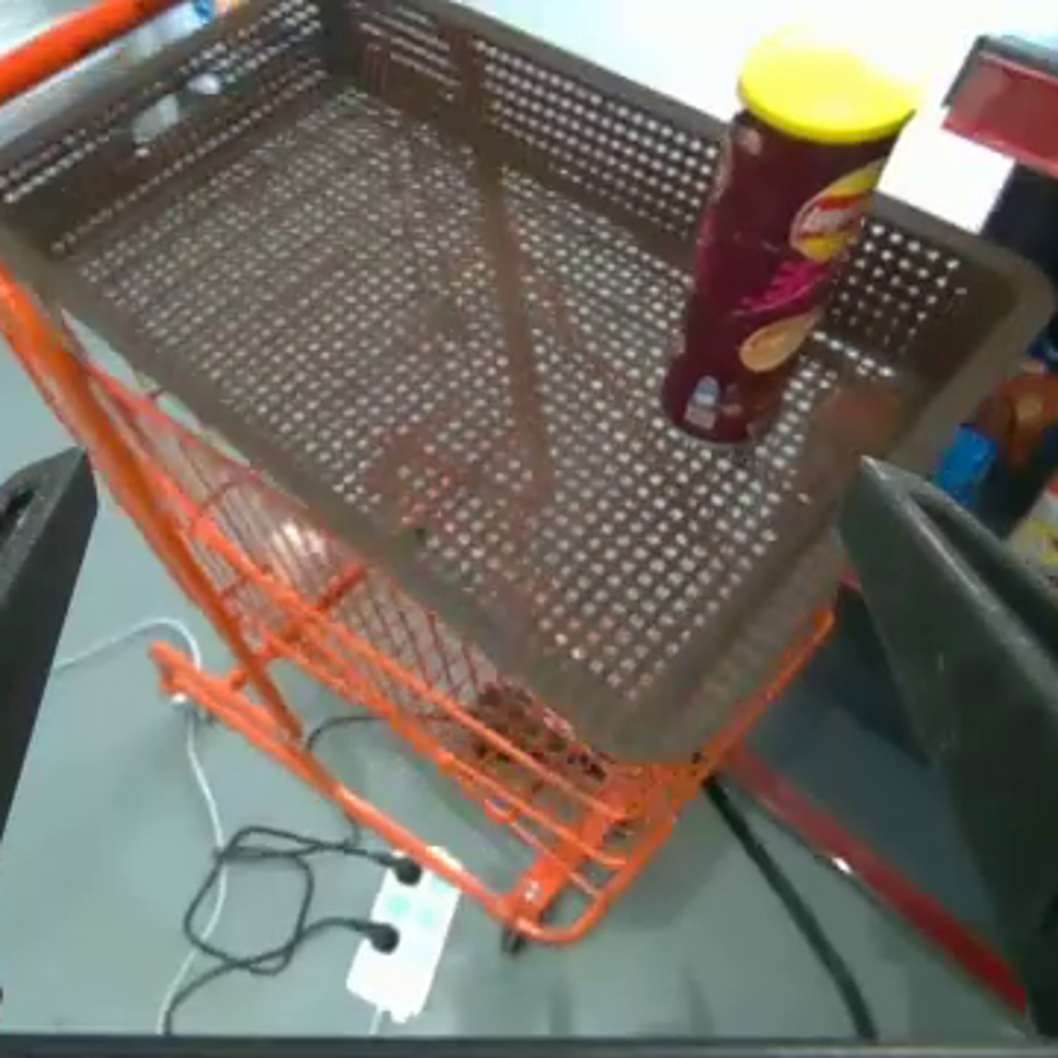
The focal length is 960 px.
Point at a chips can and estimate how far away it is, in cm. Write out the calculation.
Location: (780, 239)
Endpoints: (704, 215), (836, 272)
Size in pixels = √((836 - 704)² + (272 - 215)²) = 144 px
Physical size ≈ 6.5 cm
Depth = focal length × physical size / size in pixels = 960 × 6.5 / 144 = 43.3 cm
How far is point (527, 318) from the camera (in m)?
0.600
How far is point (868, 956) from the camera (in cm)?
104.8
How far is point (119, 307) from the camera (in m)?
0.626
